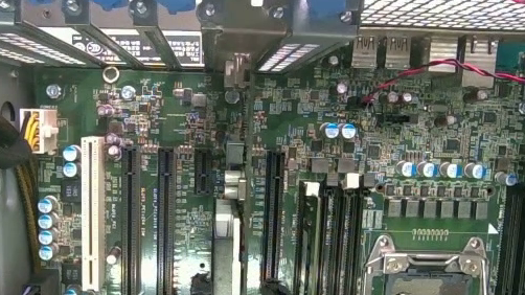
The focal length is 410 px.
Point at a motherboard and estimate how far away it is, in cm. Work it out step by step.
Pixel: (195, 195)
Edges: (40, 238), (503, 227)
Size in the image = √((503 − 40)² + (238 − 227)²) = 463 px
True size ≈ 27.1 cm
Depth = focal length × true size ÷ size in the image = 410 × 27.1 ÷ 463 = 24.0 cm
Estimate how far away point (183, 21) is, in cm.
12.6
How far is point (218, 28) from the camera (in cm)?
12.4
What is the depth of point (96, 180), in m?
0.22
